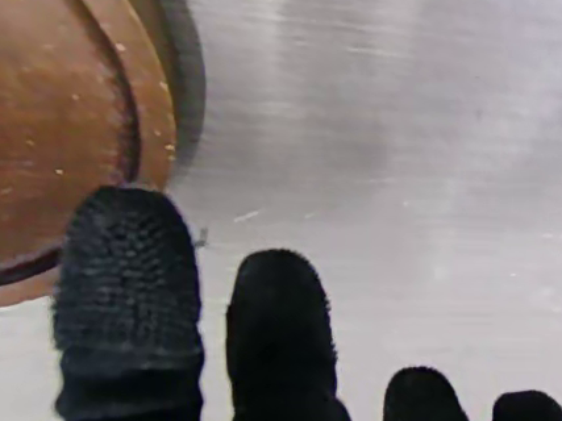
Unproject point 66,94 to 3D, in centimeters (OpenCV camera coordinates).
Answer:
(-4.2, -2.3, 16.1)

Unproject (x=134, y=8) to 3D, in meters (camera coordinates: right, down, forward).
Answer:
(-0.026, -0.037, 0.144)

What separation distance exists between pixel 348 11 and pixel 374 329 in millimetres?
119

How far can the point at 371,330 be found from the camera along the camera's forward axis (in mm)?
244

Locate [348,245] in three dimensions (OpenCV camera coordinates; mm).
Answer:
(21, 10, 213)

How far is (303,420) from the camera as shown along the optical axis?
0.097 meters

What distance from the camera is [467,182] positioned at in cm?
19.6

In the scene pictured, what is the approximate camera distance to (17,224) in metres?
0.187

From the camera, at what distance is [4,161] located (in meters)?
0.173

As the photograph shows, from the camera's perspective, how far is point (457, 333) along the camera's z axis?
247 millimetres

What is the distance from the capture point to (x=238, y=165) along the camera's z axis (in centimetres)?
19.0

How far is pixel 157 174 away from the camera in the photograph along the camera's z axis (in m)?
0.172

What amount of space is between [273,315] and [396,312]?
136mm

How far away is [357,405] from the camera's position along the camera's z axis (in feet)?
0.910
